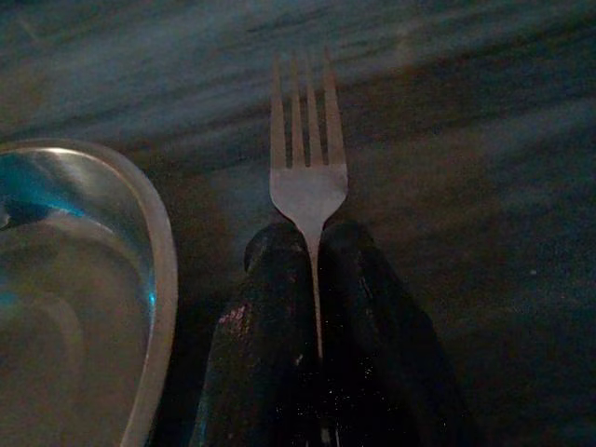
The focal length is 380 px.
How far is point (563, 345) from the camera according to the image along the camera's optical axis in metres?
0.08

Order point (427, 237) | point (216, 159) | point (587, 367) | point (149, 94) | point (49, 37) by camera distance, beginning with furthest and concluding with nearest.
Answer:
point (49, 37) → point (149, 94) → point (216, 159) → point (427, 237) → point (587, 367)

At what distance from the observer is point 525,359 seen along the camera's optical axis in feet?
0.27

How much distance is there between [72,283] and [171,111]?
7.5 cm

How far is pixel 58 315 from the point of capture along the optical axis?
114 mm

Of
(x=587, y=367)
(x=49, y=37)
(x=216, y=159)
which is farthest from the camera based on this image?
(x=49, y=37)

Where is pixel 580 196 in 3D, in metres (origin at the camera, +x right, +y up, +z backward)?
(0.074, 0.005, -0.098)

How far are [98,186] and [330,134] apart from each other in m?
0.08

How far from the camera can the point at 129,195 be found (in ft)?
0.36

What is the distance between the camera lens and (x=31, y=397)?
0.10 metres

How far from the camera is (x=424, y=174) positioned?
112mm

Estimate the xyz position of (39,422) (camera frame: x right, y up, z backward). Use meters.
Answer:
(-0.066, -0.053, -0.097)

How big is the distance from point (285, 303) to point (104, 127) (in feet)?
0.43

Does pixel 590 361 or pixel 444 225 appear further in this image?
pixel 444 225

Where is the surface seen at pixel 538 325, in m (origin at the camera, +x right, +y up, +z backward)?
(0.055, -0.025, -0.085)

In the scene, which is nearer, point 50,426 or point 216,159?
point 50,426

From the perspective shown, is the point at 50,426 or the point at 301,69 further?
the point at 301,69

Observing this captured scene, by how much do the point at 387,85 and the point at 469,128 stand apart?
34 mm

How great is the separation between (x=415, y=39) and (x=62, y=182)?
0.453 feet

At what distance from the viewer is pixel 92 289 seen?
116 millimetres

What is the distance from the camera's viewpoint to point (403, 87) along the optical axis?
0.13 meters

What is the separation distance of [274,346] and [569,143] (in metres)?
0.10

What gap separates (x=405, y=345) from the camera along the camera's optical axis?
6.0 centimetres
